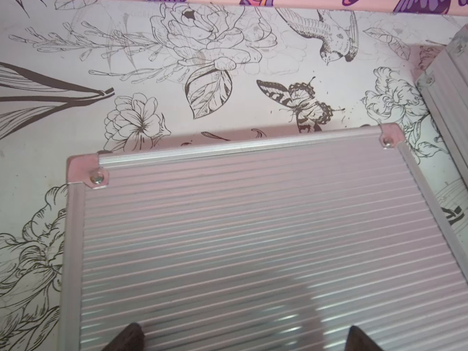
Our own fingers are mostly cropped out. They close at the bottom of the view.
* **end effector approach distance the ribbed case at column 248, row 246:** 3 cm
